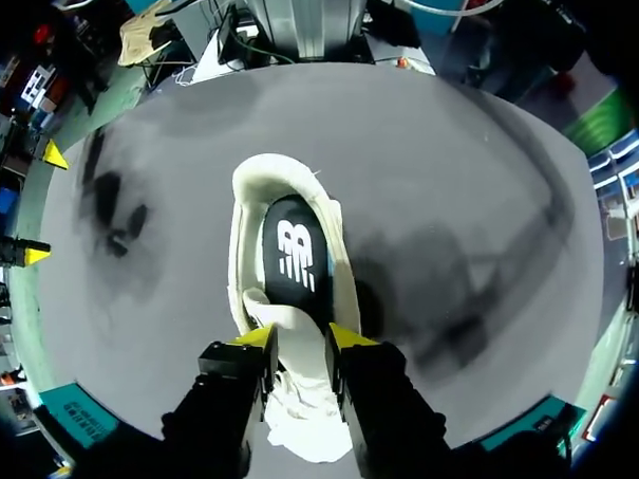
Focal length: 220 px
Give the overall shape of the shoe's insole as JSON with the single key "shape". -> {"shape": "elongated with a rounded end"}
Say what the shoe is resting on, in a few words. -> On a grey table
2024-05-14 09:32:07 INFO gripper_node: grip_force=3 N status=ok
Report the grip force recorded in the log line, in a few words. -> 3 N
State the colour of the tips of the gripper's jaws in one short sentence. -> The tips of the jaws are yellow.
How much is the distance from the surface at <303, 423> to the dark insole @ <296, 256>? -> roughly 0.148m
